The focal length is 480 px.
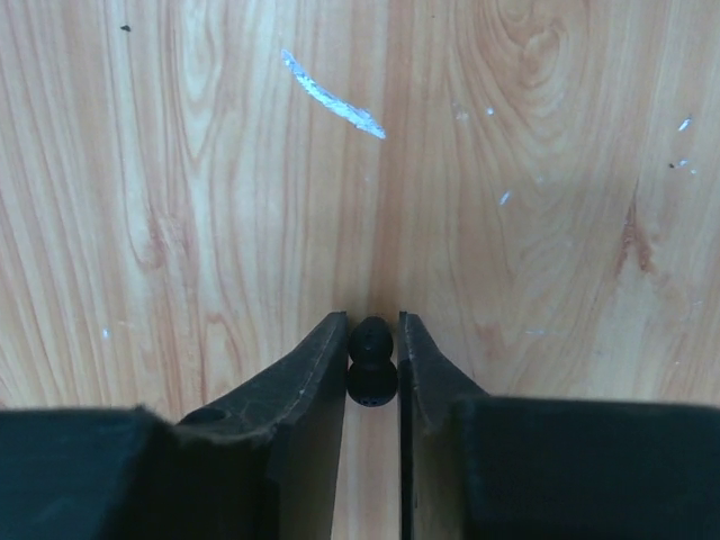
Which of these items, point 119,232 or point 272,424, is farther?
point 119,232

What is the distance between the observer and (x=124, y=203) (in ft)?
0.46

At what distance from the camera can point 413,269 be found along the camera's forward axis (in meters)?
0.15

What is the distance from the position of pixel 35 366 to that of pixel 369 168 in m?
0.12

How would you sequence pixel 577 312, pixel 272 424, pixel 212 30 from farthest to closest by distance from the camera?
pixel 577 312, pixel 212 30, pixel 272 424

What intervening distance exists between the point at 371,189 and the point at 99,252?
8.3cm

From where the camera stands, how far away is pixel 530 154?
0.444 feet

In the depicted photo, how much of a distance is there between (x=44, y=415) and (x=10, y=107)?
13.3 cm

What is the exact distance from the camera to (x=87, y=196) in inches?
5.55

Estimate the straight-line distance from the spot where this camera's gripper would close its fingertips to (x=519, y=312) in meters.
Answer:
0.05

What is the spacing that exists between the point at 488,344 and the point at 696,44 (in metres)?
0.10

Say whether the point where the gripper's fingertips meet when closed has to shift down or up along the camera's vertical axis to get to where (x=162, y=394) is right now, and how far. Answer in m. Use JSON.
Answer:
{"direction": "down", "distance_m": 0.024}

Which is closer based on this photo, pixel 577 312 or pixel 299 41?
pixel 299 41

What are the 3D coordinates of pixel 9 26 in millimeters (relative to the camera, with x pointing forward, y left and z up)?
(127, 90, 62)

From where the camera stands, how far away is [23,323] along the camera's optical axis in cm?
15.4

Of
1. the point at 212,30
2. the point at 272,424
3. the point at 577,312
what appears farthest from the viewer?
the point at 577,312

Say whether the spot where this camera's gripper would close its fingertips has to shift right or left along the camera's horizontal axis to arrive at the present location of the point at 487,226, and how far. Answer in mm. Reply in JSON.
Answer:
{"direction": "right", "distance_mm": 36}

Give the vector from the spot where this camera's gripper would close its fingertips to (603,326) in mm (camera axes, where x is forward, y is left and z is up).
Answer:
(3, -77, -1)

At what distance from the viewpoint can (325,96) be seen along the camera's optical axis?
0.13m

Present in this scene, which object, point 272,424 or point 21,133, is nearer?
point 272,424

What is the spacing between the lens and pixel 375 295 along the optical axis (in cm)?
15.0

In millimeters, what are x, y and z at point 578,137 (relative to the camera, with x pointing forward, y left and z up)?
(134, -62, 38)

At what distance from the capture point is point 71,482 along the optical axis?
3.2cm

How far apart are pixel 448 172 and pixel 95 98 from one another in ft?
0.32

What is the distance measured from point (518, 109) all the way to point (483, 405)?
4.62 inches

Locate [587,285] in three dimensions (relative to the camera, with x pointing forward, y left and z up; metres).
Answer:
(0.148, -0.072, -0.005)

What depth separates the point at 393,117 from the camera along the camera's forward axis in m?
0.13
